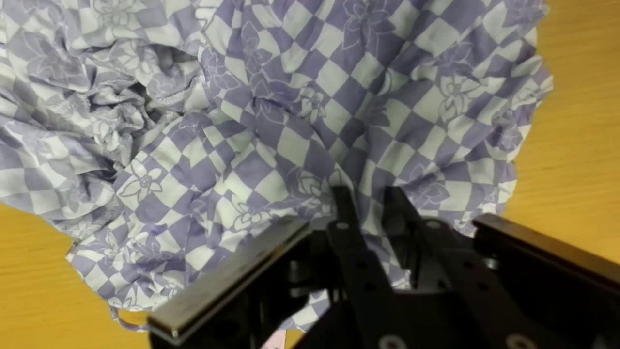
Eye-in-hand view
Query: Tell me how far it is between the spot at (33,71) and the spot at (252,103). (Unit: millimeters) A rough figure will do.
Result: 125 millimetres
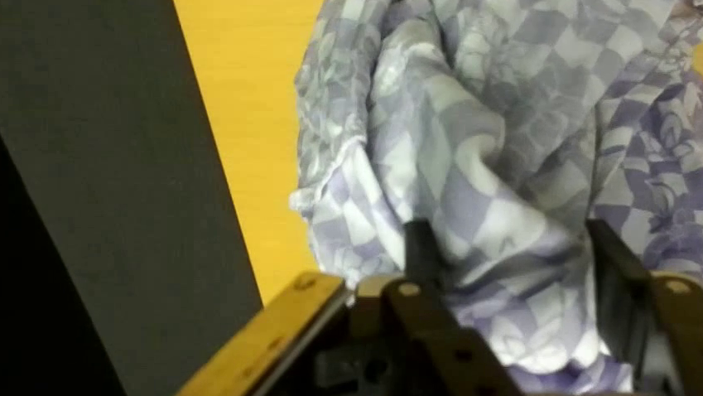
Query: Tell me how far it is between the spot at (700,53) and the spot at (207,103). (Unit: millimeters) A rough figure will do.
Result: 497 millimetres
